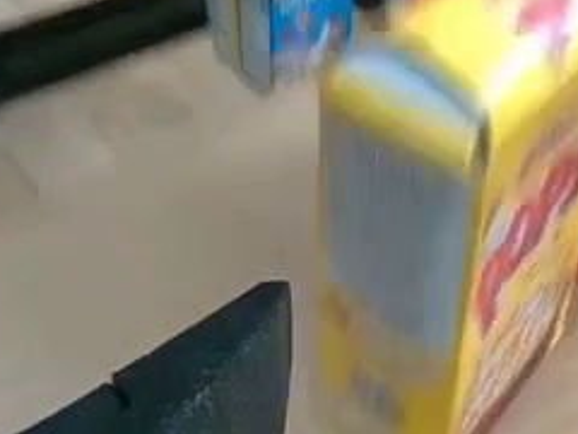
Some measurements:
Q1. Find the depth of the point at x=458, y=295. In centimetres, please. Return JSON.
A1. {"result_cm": 15.7}

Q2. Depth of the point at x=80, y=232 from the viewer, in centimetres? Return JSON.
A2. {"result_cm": 28.9}

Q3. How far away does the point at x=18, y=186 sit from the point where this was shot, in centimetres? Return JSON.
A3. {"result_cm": 53.6}

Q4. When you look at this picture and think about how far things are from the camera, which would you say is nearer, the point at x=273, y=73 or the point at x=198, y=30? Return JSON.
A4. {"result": "point at x=273, y=73"}

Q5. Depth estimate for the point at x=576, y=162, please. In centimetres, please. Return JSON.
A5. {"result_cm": 17.0}

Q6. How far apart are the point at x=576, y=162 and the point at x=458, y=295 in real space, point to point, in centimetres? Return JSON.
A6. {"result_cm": 4.4}

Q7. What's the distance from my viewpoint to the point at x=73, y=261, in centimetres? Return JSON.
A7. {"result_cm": 28.0}

